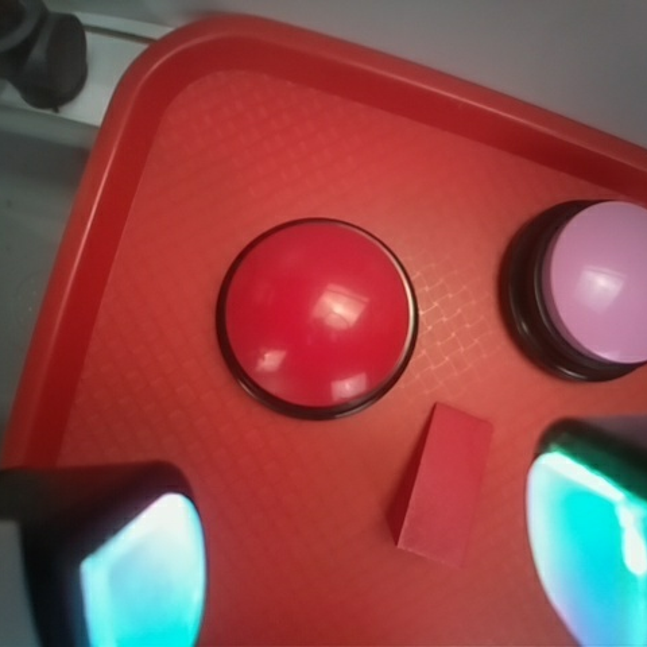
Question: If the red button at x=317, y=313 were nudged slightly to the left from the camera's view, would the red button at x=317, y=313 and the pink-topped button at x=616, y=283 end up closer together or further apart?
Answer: further apart

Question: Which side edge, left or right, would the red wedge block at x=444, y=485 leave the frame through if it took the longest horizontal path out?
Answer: left

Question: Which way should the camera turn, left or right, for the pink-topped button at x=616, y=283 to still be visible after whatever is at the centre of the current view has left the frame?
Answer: right

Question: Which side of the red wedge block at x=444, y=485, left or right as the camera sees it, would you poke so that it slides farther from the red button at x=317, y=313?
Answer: left

